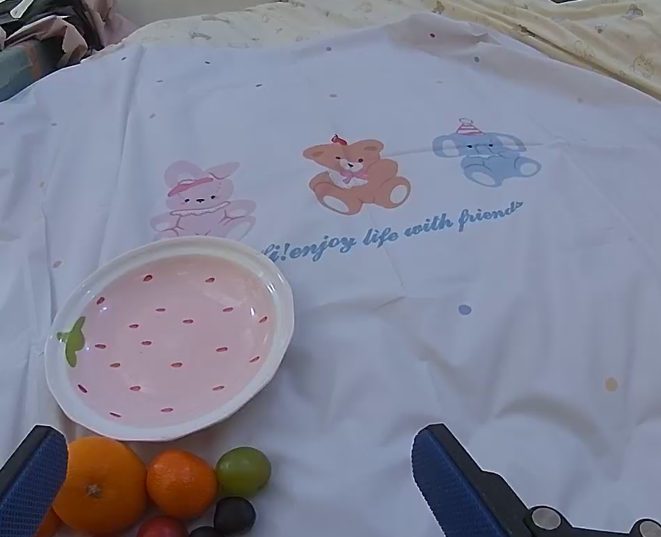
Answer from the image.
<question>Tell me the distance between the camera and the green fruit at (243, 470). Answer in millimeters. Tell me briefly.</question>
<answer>Close to 224 mm.</answer>
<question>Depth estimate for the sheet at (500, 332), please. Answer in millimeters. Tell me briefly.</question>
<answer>301 mm, roughly.</answer>
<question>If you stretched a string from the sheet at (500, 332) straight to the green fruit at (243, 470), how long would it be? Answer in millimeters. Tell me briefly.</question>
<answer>Straight line: 204 mm.</answer>
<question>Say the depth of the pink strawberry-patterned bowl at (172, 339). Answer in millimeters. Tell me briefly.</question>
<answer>It's 322 mm away.</answer>
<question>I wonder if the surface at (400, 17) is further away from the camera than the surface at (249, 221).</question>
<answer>yes</answer>
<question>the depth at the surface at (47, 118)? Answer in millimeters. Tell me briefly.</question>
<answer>That's 576 mm.</answer>
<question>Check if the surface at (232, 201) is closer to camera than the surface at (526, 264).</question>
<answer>no</answer>
